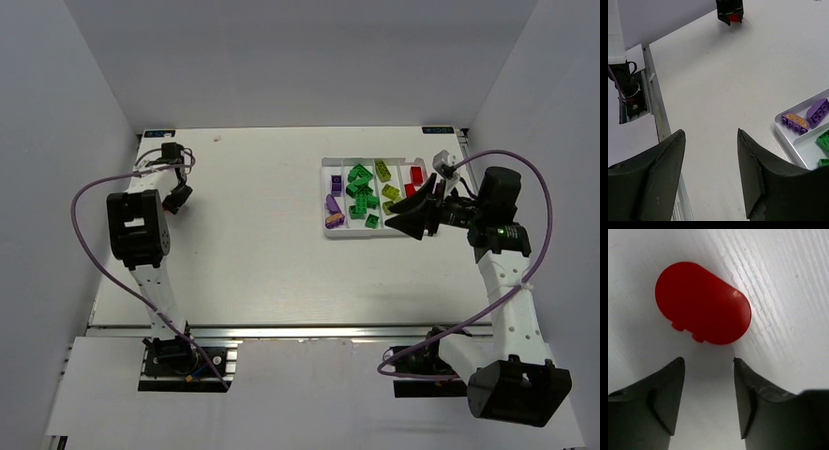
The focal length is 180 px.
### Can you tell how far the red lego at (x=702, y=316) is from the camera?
roughly 13.1 centimetres

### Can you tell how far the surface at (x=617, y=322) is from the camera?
roughly 14.3 centimetres

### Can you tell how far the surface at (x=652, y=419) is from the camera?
roughly 7.6 centimetres

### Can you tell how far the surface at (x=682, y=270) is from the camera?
roughly 12.3 centimetres

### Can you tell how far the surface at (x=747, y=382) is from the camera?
roughly 9.1 centimetres

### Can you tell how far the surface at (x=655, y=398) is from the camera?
roughly 7.9 centimetres

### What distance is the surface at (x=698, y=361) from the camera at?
roughly 15.7 centimetres

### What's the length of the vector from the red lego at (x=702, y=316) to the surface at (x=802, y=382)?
roughly 11.3 centimetres

